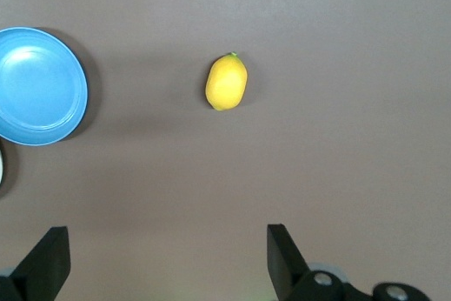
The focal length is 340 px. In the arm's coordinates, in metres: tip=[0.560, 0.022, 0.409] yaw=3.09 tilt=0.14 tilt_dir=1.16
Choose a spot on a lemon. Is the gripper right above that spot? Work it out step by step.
Lemon: at (227, 80)
Spot straight below the gripper: (194, 82)
Offset right in the picture ~ 0.049 m
Offset up in the picture ~ 0.015 m
Picture right, in the arm's axes = (cos(yaw), sin(yaw)) = (cos(3.09), sin(3.09)) = (-0.999, 0.052)
Picture up, in the arm's axes = (-sin(yaw), cos(yaw)) = (-0.052, -0.999)
Move = offset right * picture right + offset up * picture up = 0.049 * (-0.999, 0.052) + 0.015 * (-0.052, -0.999) = (-0.050, -0.012) m
Target = tip + move = (0.560, 0.022) + (-0.050, -0.012) = (0.510, 0.010) m
Length of the move = sqrt((-0.050)**2 + (-0.012)**2) = 0.051 m
Lined up (within 0.02 m)? 0.051 >= 0.02, so no
